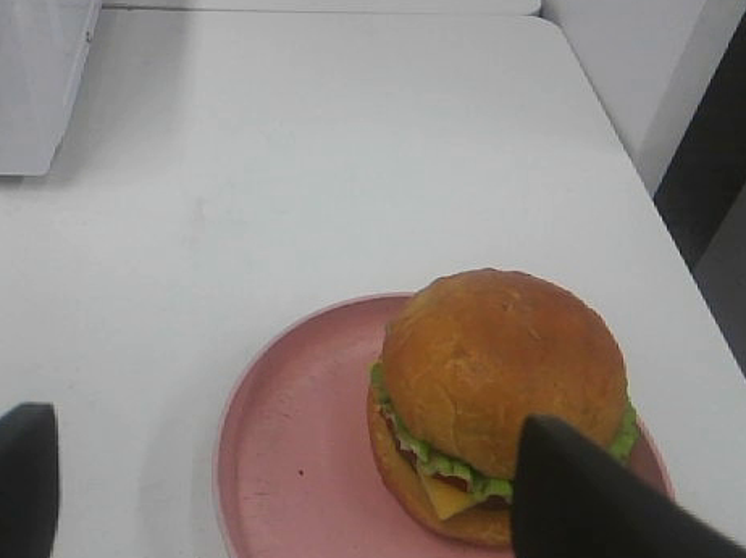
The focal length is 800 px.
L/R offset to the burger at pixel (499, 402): right: 8.2cm
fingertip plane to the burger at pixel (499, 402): 16.9cm
